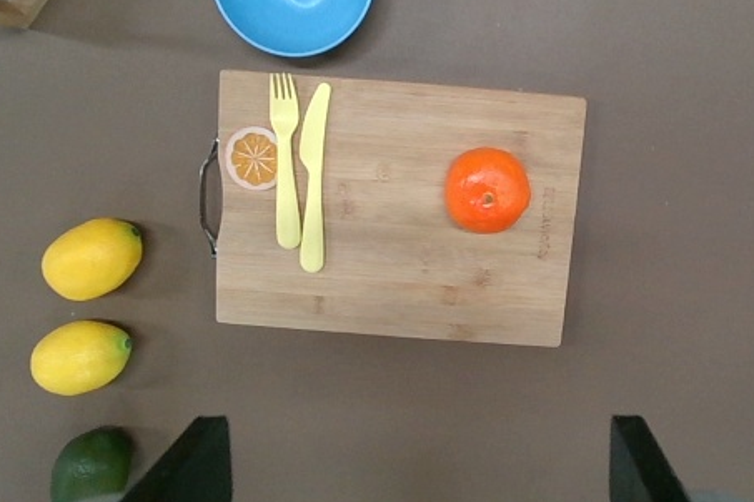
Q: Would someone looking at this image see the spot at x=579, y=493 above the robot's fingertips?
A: No.
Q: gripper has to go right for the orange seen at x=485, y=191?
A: Yes.
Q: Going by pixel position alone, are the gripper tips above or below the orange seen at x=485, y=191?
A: In the picture, the gripper tips are below the orange seen at x=485, y=191.
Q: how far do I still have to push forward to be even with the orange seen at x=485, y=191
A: 37.5 cm in the pointing direction.
